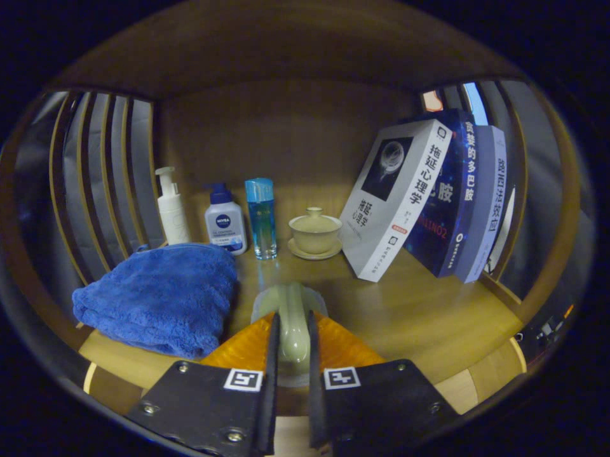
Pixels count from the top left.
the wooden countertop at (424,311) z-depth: 0.19 metres
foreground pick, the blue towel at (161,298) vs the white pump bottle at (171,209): The blue towel
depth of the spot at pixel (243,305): 0.21 metres
